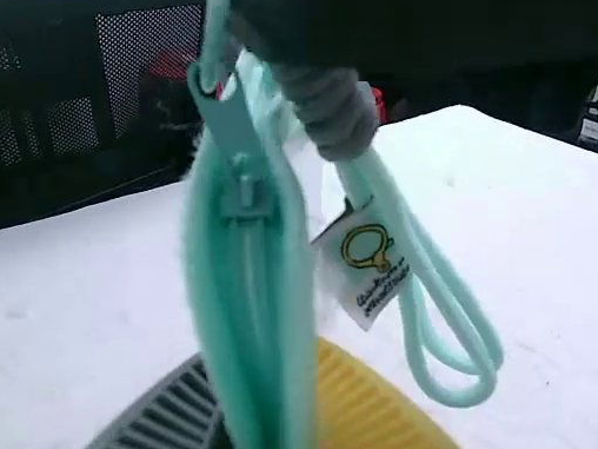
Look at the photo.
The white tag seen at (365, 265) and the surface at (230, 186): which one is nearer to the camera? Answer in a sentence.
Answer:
Between the surface at (230, 186) and the white tag seen at (365, 265), the nearer to the camera turns out to be the surface at (230, 186).
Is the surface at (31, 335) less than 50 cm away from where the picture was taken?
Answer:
Yes
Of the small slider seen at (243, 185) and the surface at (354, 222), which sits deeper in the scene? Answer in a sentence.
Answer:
Of the small slider seen at (243, 185) and the surface at (354, 222), the one farther from the camera is the surface at (354, 222).
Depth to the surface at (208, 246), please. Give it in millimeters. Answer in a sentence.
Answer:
Looking through the camera, the surface at (208, 246) is about 99 mm away.
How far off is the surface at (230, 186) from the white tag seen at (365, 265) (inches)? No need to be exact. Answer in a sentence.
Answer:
In the real scene, the white tag seen at (365, 265) and the surface at (230, 186) are separated by 2 in, point to point.
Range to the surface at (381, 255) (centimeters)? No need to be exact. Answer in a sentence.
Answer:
Measured from the camera, the surface at (381, 255) is 15 cm away.
